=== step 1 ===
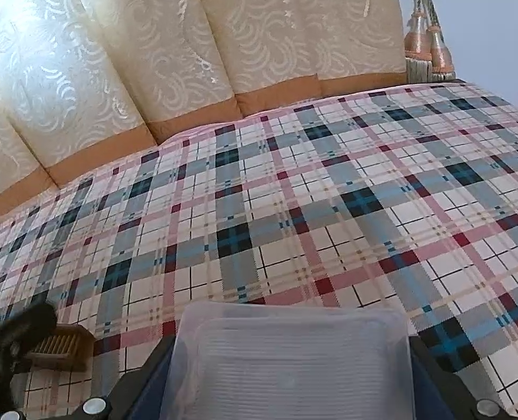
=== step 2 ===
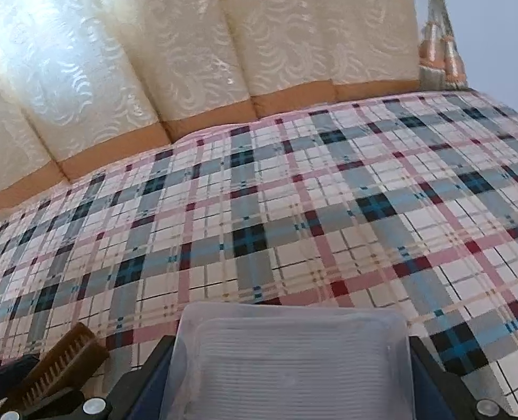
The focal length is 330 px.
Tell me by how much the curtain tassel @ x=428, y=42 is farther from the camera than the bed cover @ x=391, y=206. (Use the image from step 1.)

15.6 centimeters

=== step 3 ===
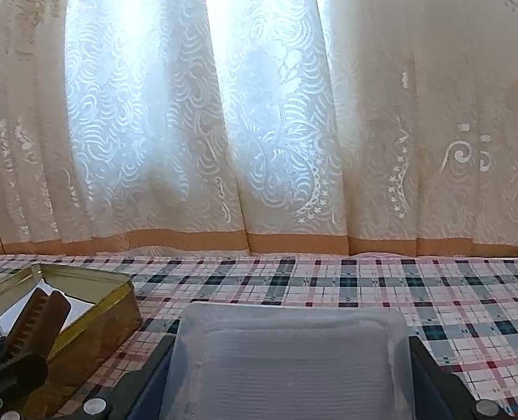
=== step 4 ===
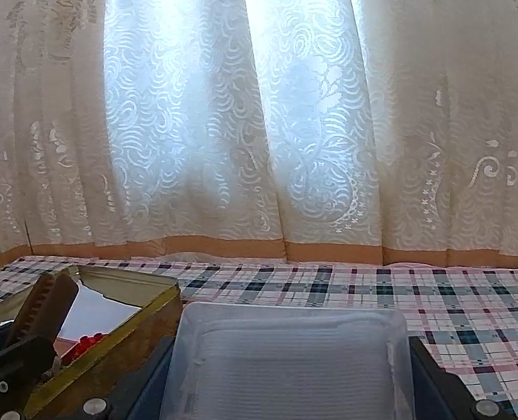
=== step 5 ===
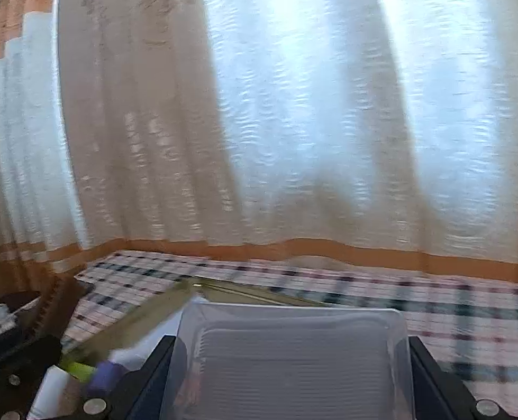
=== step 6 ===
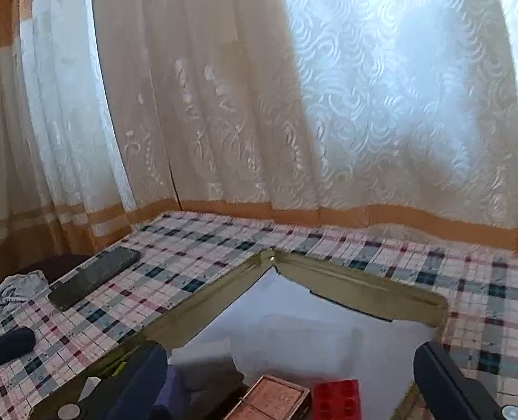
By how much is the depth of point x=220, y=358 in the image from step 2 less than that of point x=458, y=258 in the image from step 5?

28.2 centimeters

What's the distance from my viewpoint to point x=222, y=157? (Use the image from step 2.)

29.6 centimeters

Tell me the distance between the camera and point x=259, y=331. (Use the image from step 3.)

10.5 centimeters

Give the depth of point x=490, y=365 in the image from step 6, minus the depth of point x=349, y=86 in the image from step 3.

-20.2 centimeters

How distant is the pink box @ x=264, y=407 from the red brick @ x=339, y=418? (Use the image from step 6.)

4.9 centimeters

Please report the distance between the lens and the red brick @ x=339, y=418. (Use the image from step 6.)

16.5 centimeters

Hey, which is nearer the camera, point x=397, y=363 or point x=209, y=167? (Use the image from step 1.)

point x=397, y=363

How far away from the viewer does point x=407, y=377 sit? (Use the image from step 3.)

8.5 centimeters

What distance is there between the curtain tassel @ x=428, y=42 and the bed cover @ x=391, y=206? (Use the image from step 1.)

30.4 centimeters

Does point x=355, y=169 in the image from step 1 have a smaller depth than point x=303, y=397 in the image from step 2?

no

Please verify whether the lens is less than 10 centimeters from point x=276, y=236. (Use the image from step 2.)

no

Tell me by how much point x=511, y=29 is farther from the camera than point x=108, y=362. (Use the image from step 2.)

18.9 centimeters

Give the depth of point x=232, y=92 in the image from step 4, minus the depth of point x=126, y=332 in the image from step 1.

27.1 centimeters

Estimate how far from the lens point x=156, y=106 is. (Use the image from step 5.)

53.7 centimeters

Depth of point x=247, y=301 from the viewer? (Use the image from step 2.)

16.5 centimeters

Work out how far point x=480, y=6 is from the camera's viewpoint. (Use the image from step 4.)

31.3 centimeters

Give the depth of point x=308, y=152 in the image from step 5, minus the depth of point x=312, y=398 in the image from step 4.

39.4 centimeters

